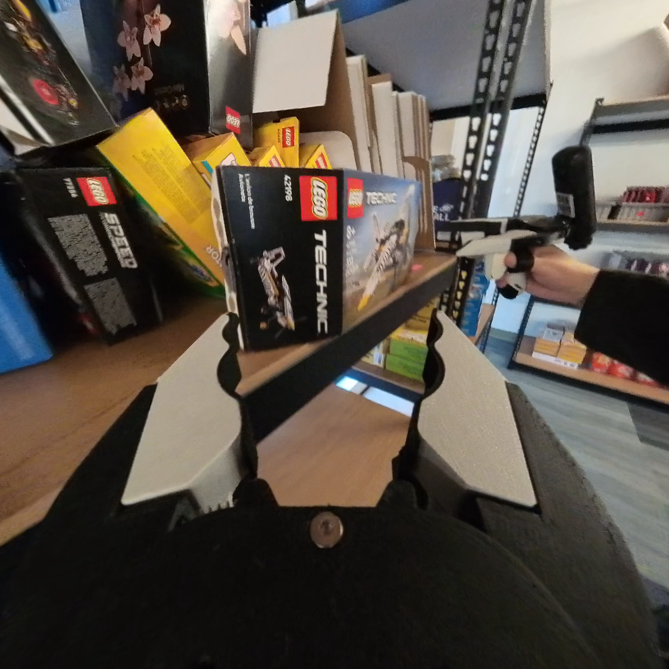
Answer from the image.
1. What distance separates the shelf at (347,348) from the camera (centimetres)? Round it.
31 cm
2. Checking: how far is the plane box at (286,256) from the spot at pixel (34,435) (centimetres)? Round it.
19 cm
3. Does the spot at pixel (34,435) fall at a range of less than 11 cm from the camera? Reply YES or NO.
NO
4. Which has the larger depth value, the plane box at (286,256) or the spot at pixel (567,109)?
the spot at pixel (567,109)
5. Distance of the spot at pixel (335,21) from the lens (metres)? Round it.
0.30 m
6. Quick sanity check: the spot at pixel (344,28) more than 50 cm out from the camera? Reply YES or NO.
YES
